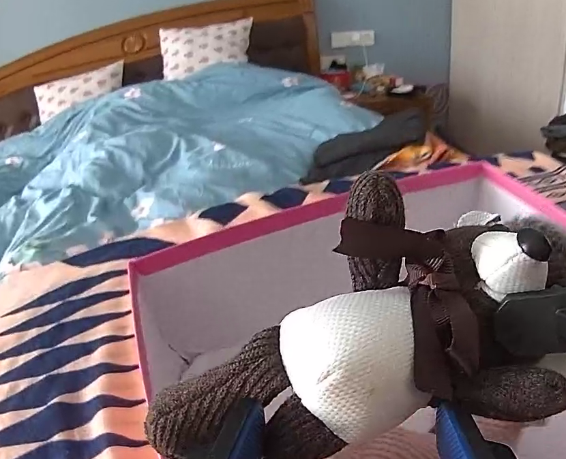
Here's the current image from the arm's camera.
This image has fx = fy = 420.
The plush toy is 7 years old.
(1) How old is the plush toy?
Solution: 7 years old.
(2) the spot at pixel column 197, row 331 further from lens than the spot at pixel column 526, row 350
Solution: Yes
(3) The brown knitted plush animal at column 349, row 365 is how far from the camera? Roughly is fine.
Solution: 3 inches
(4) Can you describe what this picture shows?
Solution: A gripper is at a brown and white knitted plush toy over a pink-edged box, with a bed with a blue duvet behind it.
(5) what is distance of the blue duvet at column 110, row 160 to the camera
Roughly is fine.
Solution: 39 inches
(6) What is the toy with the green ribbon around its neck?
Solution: The ribbon around the plush toy's neck is dark brown, not green.
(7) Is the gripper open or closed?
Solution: Open, with its fingers apart around the toy.
